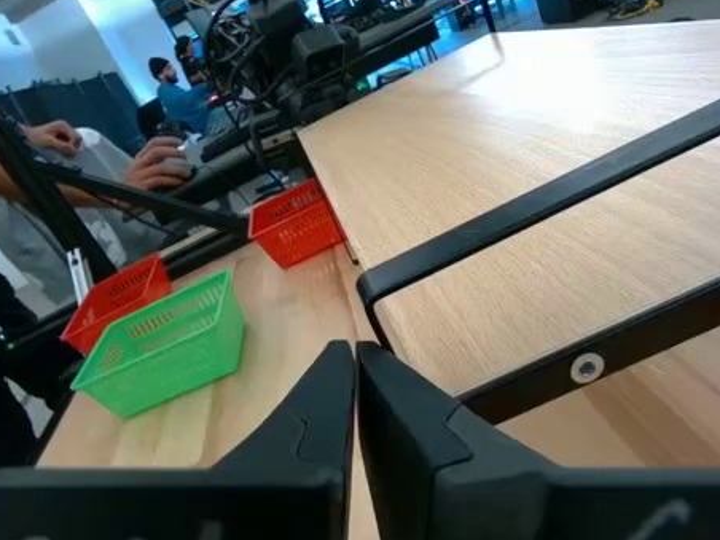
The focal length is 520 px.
- Distance from camera: which is greater, point [333, 265] or point [477, 418]?
- Point [333, 265] is the more distant one.
- Nearer to camera: point [309, 250], or point [319, 383]?
- Going with point [319, 383].
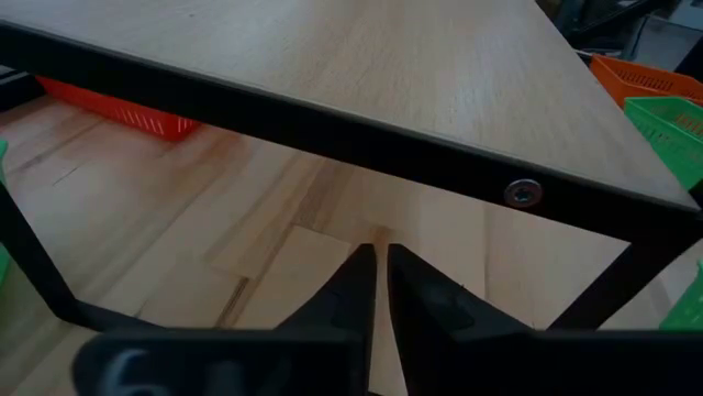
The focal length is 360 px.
- Distance from camera: which is greater, point [226, 139] or point [472, 296]?
- Point [226, 139] is the more distant one.
- Nearer to camera: point [122, 365], or point [185, 136]?
- Going with point [122, 365].
